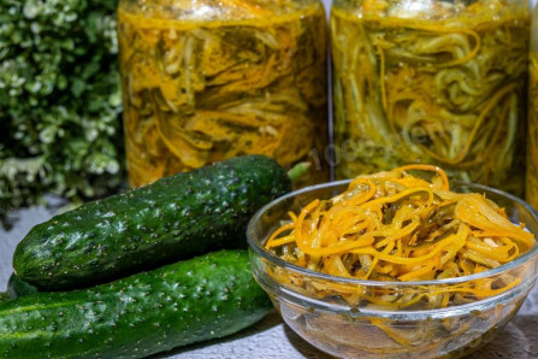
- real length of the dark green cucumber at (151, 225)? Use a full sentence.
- Measured along its longest side, the dark green cucumber at (151, 225) is about 125 millimetres.
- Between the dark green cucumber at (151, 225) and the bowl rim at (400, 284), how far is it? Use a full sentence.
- The actual distance between the bowl rim at (400, 284) and the dark green cucumber at (151, 225) is close to 124 millimetres.
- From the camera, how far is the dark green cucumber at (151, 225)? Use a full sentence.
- Judging by eye, the dark green cucumber at (151, 225) is 571 millimetres from the camera.
